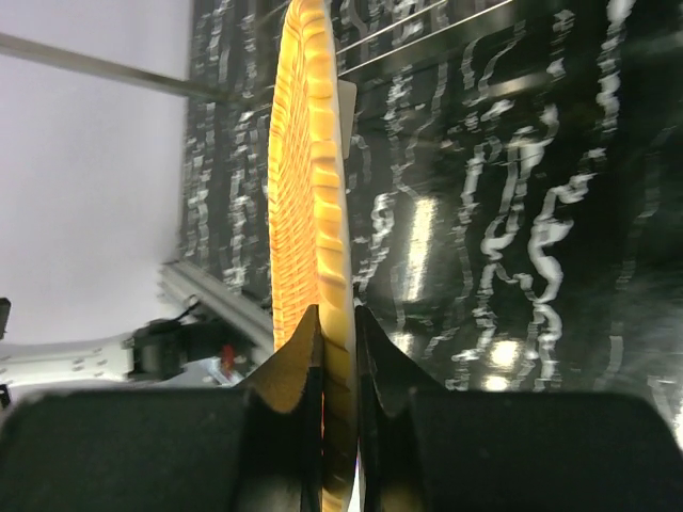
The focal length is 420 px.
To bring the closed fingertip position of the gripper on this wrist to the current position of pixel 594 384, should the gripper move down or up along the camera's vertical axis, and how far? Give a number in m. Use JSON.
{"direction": "down", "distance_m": 0.069}

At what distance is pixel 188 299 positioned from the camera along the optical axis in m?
0.81

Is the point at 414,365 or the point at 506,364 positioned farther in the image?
the point at 506,364

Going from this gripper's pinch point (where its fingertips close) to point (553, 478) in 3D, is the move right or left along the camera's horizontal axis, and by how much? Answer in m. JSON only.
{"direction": "right", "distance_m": 0.017}

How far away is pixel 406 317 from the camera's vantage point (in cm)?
41.9

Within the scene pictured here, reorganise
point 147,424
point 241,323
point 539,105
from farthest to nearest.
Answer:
point 241,323, point 539,105, point 147,424

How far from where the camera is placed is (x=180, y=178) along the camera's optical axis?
0.82m

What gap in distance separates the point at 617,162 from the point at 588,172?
18 millimetres

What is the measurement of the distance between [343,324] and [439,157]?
0.30 m

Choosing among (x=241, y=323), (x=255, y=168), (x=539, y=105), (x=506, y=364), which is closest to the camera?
(x=539, y=105)

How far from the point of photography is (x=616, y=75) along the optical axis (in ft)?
0.90

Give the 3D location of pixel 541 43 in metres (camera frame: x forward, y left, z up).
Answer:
(0.309, -0.146, 0.162)

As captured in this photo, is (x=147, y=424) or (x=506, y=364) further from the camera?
(x=506, y=364)

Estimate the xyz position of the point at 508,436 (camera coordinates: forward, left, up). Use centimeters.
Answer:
(3.1, -1.2, -1.3)

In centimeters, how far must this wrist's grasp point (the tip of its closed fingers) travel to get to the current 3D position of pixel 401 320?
28.4

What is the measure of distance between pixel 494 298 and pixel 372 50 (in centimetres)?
28.1

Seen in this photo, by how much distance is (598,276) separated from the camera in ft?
0.95

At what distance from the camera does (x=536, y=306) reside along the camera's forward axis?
32.2 centimetres

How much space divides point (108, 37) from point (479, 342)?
81.7cm

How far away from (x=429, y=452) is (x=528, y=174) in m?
0.33

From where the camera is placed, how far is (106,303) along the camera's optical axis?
869mm

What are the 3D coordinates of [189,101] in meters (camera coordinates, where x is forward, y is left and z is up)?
(0.777, 0.292, 0.297)

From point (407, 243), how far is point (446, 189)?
0.07m

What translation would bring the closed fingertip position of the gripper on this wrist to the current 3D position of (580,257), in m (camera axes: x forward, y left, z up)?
(0.148, -0.169, 0.021)

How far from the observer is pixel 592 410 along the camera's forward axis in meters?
0.03

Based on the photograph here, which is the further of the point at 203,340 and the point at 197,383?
the point at 197,383

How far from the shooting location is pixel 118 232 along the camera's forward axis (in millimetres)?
847
